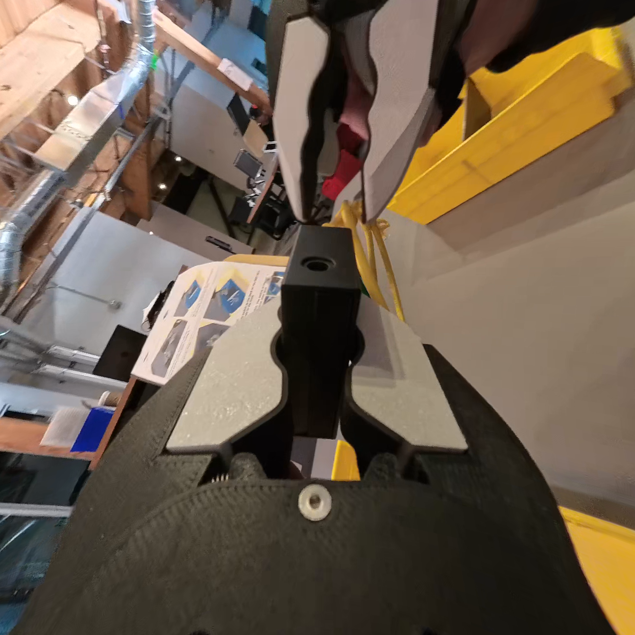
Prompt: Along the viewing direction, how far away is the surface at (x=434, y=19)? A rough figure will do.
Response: 0.1 m.

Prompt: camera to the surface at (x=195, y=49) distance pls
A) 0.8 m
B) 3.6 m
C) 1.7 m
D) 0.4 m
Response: B

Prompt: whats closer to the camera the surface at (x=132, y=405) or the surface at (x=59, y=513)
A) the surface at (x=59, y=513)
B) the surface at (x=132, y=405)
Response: B

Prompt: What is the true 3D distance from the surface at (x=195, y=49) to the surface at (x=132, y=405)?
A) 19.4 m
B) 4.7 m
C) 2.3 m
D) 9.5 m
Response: B

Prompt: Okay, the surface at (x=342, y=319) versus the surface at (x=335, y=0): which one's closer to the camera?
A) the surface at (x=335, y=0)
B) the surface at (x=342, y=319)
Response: B

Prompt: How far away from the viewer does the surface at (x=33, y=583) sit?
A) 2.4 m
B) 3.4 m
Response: B

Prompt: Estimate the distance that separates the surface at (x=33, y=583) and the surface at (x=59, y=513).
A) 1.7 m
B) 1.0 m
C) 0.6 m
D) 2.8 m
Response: A

